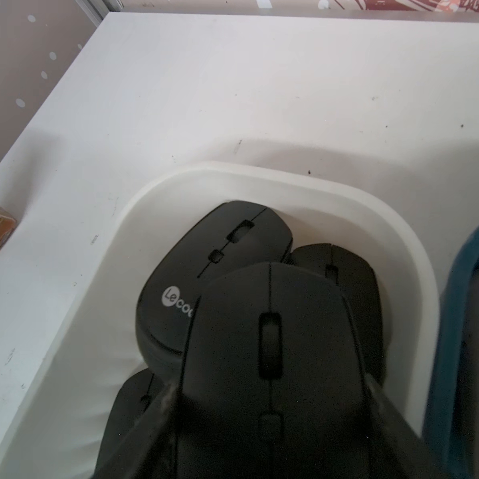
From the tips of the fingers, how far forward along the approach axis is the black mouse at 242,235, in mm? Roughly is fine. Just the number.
65
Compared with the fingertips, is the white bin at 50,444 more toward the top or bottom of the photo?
bottom
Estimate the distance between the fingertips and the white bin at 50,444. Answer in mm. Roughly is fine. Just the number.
132
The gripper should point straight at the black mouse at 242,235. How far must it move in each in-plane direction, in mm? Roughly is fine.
left by 17 / up by 25
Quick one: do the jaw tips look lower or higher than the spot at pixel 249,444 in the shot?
higher
